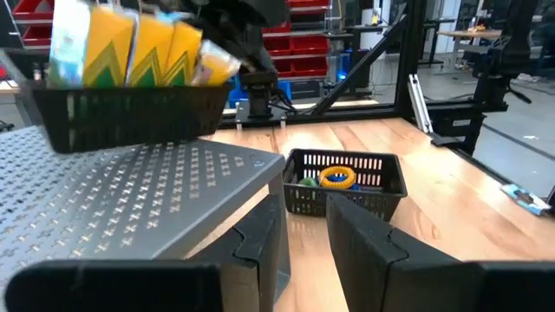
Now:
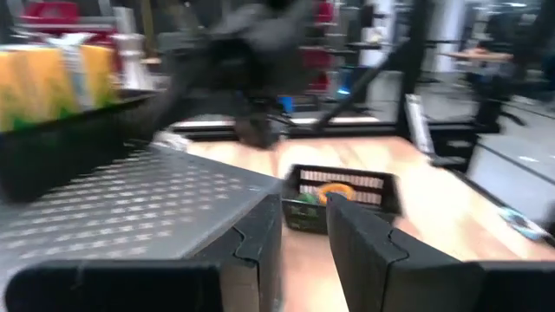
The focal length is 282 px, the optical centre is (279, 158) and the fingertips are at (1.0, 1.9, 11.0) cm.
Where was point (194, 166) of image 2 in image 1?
[199, 148]
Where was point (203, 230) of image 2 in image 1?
[208, 207]
